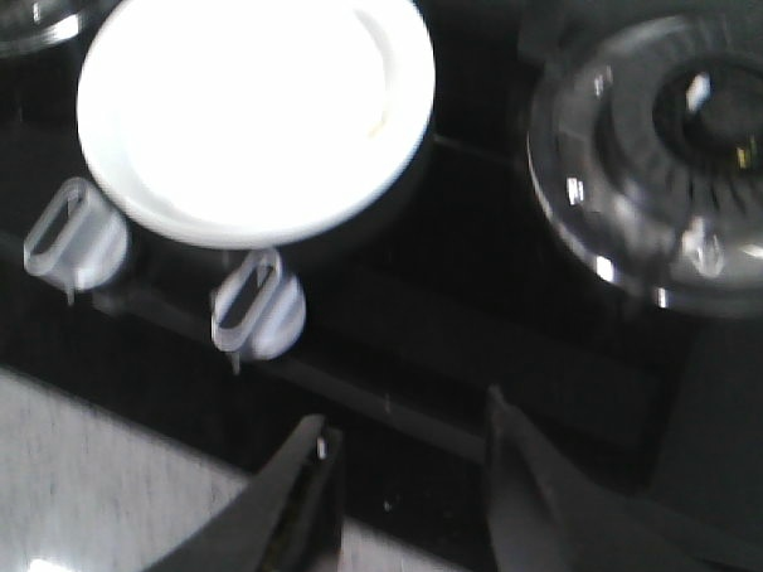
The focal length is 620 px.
- Is the silver knob at (77,245) within a radius of 16 inches around the gripper fingertips? True or false?
= True
